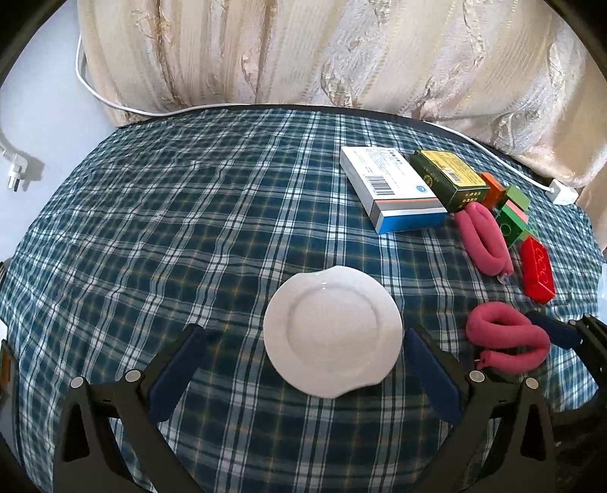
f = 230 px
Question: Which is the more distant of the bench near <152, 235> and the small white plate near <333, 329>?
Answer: bench

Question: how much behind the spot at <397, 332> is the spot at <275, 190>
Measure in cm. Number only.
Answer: 9.4

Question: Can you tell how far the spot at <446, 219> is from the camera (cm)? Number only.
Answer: 18.3

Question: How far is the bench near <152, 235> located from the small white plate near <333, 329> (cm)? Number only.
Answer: 15.7

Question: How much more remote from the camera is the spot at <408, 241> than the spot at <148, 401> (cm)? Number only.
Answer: 11.5

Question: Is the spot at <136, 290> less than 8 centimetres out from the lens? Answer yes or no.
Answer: No

